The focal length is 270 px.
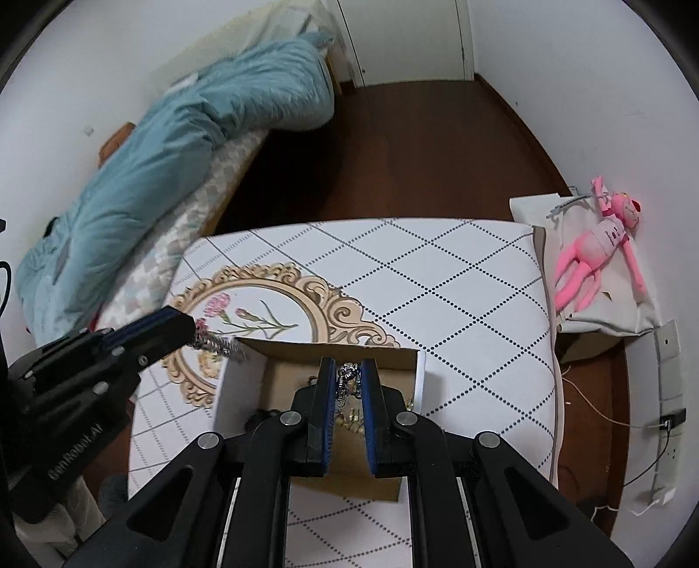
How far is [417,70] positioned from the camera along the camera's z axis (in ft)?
4.600

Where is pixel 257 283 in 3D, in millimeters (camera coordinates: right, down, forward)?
(-123, -19, 353)

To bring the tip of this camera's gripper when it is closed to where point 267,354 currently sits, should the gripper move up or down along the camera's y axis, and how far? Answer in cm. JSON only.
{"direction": "down", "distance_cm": 2.5}

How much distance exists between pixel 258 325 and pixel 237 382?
9.5 cm

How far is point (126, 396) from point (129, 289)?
471 mm

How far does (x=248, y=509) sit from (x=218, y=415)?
208 millimetres

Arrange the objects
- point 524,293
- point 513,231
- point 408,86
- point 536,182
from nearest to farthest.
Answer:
1. point 524,293
2. point 513,231
3. point 536,182
4. point 408,86

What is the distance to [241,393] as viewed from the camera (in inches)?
9.67

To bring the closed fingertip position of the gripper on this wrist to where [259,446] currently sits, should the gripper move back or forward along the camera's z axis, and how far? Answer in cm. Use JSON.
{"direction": "back", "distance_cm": 7.3}

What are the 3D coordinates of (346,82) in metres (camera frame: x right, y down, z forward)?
(-0.009, -1.637, 1.573)

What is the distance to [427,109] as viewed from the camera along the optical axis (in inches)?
48.86

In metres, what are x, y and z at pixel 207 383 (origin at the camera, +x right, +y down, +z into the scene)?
(-0.182, 0.112, 0.303)

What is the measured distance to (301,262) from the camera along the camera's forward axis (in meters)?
0.349

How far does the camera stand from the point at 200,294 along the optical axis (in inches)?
14.79

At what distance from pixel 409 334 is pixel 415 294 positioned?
1.85 inches

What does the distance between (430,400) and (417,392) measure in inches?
2.82

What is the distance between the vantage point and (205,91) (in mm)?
473

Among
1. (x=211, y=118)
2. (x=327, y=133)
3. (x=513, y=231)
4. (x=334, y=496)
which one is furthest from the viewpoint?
(x=327, y=133)

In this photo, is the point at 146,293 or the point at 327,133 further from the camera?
the point at 327,133

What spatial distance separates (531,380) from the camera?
213 millimetres

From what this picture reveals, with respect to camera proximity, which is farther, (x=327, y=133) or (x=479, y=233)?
(x=327, y=133)

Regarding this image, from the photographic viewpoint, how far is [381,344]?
0.274 m

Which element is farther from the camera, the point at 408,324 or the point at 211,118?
the point at 211,118

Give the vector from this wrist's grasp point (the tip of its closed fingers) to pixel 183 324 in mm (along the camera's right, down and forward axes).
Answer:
(-92, -21, 1)

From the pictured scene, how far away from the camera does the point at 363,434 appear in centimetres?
23.5

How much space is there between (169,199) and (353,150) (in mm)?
965

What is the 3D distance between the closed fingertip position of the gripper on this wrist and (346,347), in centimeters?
8.2
